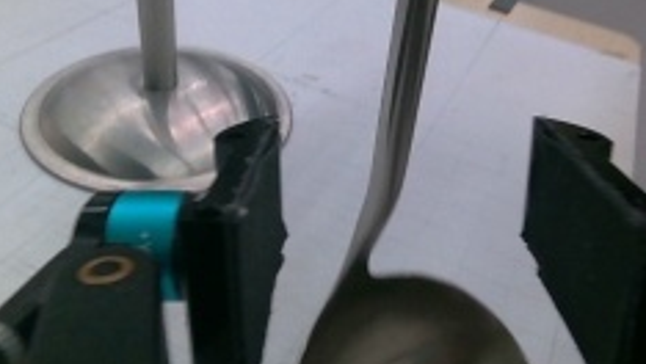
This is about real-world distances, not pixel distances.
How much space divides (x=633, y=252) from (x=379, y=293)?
83 mm

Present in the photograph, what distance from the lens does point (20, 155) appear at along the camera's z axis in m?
0.31

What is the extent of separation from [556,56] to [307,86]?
21.2 cm

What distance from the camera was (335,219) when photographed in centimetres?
29.9

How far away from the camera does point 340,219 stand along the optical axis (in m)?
0.30

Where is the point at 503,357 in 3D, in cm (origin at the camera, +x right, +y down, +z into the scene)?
(4.6, 4.4, 15.2)

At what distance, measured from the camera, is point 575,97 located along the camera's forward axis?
41.8 cm

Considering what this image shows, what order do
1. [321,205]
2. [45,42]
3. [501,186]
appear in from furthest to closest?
[45,42], [501,186], [321,205]

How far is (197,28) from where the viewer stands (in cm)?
43.0

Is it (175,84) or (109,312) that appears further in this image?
(175,84)

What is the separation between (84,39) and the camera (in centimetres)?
40.0

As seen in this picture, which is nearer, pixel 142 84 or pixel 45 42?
pixel 142 84

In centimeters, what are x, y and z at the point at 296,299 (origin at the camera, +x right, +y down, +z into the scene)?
(-1.1, 5.0, 26.1)

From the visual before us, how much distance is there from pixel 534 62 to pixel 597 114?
7.2 cm

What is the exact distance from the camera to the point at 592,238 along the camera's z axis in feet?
0.28

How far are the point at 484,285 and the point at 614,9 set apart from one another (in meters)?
2.21

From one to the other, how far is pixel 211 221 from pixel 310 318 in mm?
186

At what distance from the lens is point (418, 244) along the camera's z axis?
0.29 m

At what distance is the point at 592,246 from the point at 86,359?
0.07 meters

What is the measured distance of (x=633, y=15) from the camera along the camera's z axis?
2.09 meters

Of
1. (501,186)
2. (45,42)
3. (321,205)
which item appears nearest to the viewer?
(321,205)

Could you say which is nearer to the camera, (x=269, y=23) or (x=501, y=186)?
(x=501, y=186)

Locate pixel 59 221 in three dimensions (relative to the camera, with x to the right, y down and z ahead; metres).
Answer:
(-0.119, 0.018, 0.278)
